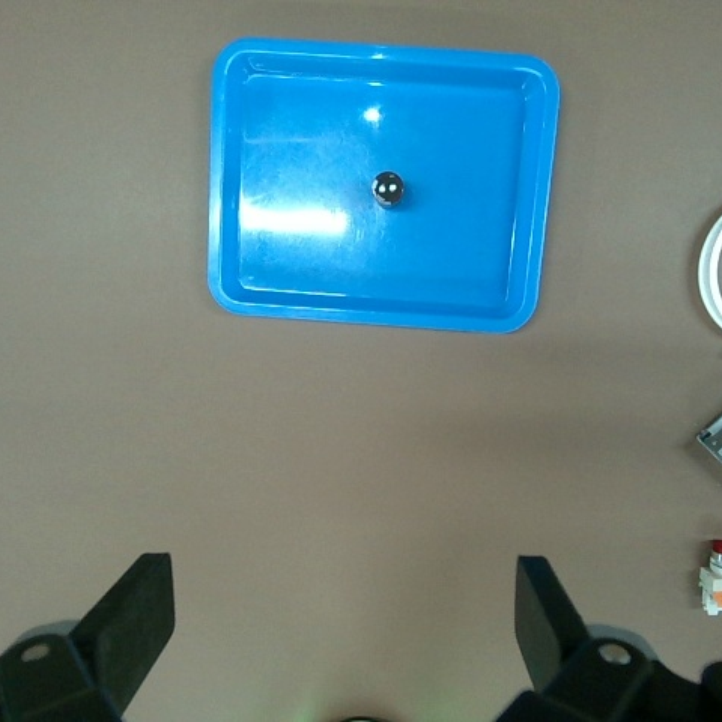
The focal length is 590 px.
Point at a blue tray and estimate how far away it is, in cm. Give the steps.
Pixel: (318, 239)
Edges: (211, 172), (547, 196)
Apparent size = √((547 - 211)² + (196 - 172)²) = 337 px
Physical size ≈ 33.4 cm
Distance from the camera = focal length · physical size / apparent size = 590 · 33.4 / 337 = 58.5 cm
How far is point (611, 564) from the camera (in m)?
0.67
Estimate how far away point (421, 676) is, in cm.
69.6
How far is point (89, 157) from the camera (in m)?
0.60
